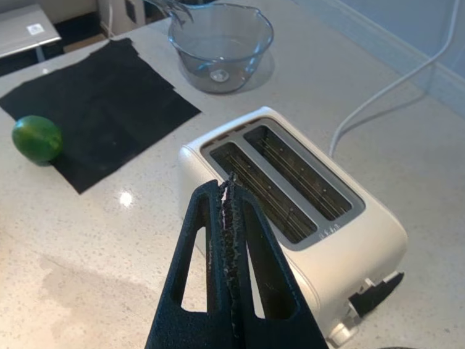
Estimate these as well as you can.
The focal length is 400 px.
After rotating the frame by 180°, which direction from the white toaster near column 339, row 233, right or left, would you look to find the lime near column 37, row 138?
Right
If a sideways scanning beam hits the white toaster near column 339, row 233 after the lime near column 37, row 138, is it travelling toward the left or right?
Right
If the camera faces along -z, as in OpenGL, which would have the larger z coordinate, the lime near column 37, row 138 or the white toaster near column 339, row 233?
The white toaster
